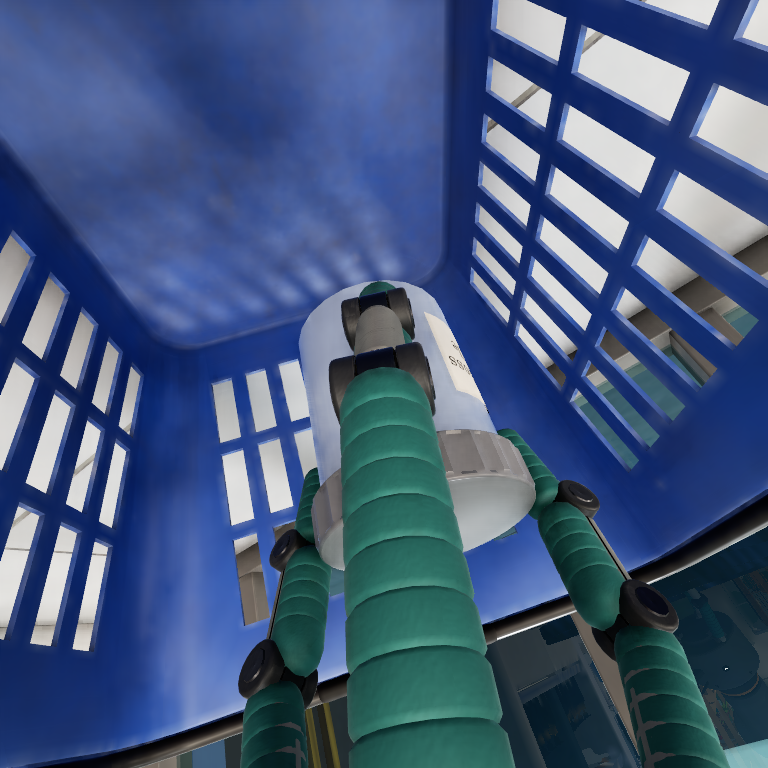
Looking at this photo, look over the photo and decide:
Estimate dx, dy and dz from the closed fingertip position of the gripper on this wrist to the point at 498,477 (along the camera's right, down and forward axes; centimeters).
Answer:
(2.4, 0.9, -4.6)

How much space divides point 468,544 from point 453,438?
0.062 meters

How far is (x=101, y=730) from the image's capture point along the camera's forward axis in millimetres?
195

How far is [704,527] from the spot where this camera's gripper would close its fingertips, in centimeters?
13.3

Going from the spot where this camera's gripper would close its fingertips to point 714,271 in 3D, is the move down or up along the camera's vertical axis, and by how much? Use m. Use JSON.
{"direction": "up", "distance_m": 0.052}

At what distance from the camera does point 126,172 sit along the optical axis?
22.7cm

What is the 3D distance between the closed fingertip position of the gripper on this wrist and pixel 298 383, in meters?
0.245

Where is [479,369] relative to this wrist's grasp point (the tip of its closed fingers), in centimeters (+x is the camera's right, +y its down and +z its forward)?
(5.6, -2.7, 13.0)

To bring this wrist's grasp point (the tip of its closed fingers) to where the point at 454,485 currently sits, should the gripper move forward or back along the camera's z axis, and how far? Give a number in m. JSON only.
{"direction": "back", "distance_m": 0.049}

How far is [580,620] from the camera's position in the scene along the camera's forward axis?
407mm

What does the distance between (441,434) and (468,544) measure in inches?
2.54

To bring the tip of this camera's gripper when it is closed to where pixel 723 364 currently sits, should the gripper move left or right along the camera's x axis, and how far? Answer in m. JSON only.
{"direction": "right", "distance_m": 0.104}

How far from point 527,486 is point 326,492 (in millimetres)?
63

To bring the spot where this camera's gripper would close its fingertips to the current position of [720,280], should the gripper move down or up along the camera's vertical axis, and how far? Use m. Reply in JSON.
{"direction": "up", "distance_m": 0.049}

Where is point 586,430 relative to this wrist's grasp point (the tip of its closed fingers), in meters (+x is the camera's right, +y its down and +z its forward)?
(0.101, 0.008, 0.068)

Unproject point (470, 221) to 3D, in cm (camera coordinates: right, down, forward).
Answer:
(5.3, -10.0, 27.5)

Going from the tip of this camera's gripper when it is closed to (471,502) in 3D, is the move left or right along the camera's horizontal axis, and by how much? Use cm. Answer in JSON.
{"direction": "right", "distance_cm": 1.8}

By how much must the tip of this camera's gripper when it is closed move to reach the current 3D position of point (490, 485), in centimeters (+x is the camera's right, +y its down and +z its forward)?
(2.2, 1.3, -4.3)

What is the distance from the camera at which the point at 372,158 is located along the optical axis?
10.14 inches

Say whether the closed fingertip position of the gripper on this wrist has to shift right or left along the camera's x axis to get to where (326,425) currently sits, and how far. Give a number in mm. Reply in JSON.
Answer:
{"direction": "left", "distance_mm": 29}
